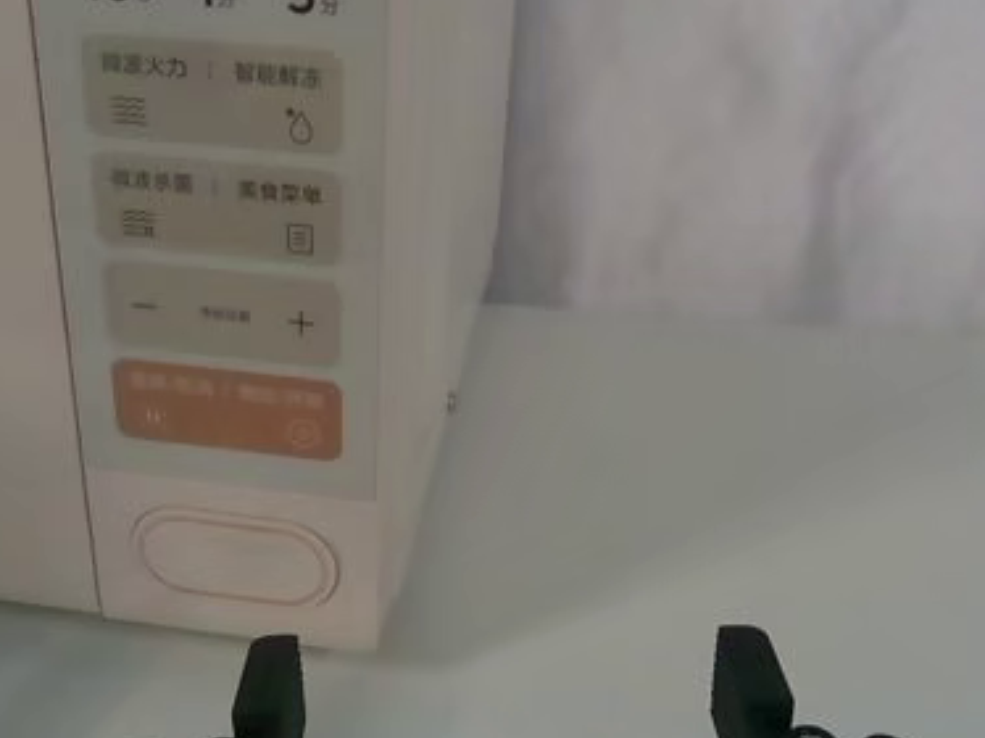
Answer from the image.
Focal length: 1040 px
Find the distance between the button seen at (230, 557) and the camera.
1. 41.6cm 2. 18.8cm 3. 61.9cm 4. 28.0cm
4.
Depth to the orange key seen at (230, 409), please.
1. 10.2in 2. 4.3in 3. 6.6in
1.
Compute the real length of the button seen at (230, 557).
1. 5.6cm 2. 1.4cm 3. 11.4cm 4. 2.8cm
1.
